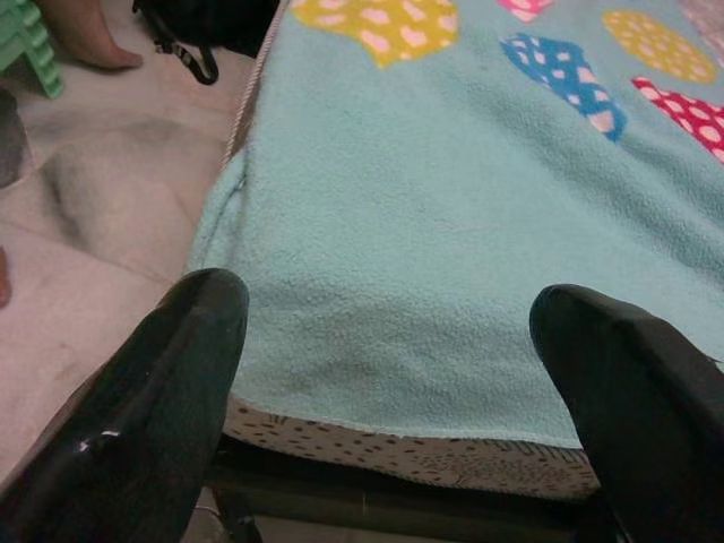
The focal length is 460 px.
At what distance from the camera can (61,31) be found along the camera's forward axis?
78.4cm

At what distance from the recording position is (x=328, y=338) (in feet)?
0.69

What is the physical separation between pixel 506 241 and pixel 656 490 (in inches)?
7.44

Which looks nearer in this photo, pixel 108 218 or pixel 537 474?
pixel 537 474

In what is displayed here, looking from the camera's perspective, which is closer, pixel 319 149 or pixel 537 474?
pixel 319 149

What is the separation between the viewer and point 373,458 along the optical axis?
0.33 meters

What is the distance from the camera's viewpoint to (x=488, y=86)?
320 millimetres

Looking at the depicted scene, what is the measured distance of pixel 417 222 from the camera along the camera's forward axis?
234 mm

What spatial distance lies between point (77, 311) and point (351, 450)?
1.594 feet

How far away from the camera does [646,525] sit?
6.8 centimetres

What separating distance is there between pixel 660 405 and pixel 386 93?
254mm

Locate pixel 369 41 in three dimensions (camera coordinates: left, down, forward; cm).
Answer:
(0.1, -15.4, 30.7)

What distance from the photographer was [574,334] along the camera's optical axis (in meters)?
0.09

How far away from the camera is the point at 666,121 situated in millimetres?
363

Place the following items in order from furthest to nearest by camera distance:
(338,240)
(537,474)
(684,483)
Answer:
(537,474) > (338,240) > (684,483)

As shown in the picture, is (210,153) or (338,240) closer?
(338,240)

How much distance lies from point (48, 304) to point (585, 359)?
0.70 metres

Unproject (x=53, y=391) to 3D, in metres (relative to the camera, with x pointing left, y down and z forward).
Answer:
(0.385, 0.144, 0.558)

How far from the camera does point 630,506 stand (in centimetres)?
7.2

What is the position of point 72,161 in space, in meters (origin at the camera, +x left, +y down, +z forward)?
(0.481, -0.181, 0.741)

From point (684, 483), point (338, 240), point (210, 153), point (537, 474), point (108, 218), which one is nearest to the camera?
point (684, 483)

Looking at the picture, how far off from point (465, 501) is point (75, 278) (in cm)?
58.1

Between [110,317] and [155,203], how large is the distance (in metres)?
0.21
